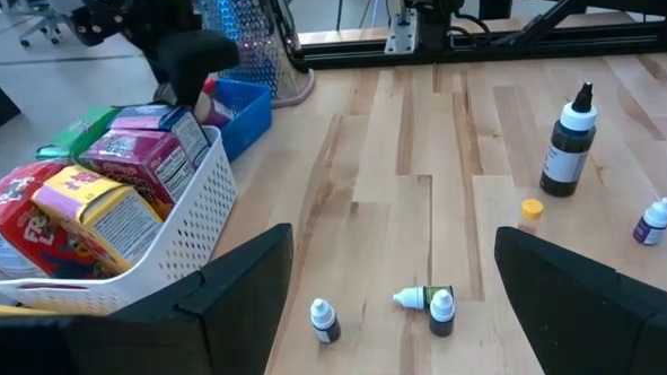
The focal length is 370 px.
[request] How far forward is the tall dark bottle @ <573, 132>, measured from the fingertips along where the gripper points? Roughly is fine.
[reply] 22 cm
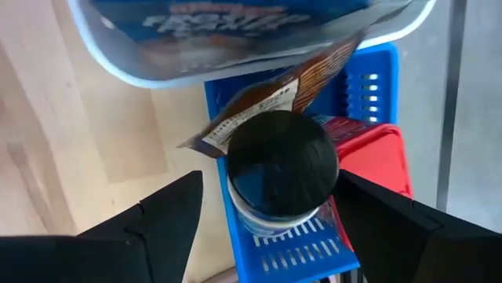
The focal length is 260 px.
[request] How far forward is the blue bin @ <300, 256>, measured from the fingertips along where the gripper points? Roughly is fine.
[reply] 5 cm
